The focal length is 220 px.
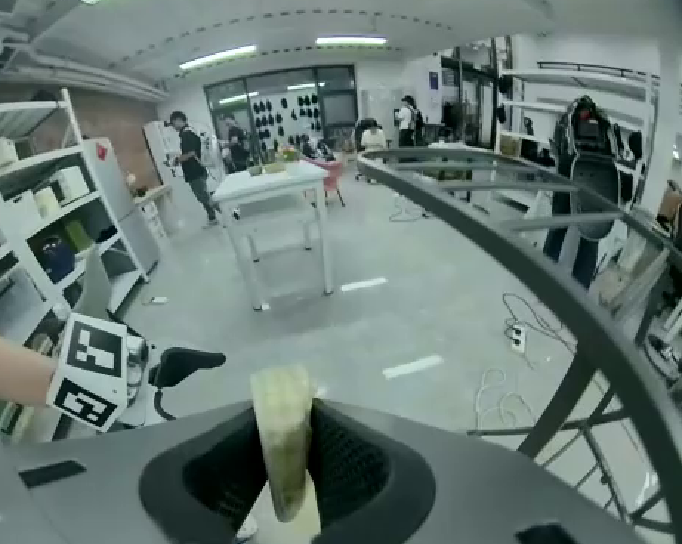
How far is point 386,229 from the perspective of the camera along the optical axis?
234.1 cm

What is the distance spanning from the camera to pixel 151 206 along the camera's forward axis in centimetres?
214.6

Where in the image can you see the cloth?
(283, 441)

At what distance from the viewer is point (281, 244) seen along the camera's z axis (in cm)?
216.6

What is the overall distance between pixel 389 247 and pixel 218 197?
1.487 meters

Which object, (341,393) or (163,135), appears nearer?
(341,393)

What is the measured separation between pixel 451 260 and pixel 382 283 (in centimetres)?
68.5

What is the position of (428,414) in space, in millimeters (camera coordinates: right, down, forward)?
(398, 595, 847)

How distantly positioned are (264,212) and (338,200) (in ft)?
7.193

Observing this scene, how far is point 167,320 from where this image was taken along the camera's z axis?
1307mm

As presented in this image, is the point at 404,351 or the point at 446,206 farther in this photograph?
the point at 404,351

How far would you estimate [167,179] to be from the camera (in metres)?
3.435

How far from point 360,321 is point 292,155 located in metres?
0.980

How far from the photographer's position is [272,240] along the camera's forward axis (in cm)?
226.7

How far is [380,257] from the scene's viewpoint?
1.889 meters

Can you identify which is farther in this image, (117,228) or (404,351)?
(117,228)

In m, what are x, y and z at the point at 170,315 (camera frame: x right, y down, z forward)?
(-1.264, 0.316, 1.345)

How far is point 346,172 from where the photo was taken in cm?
489.0
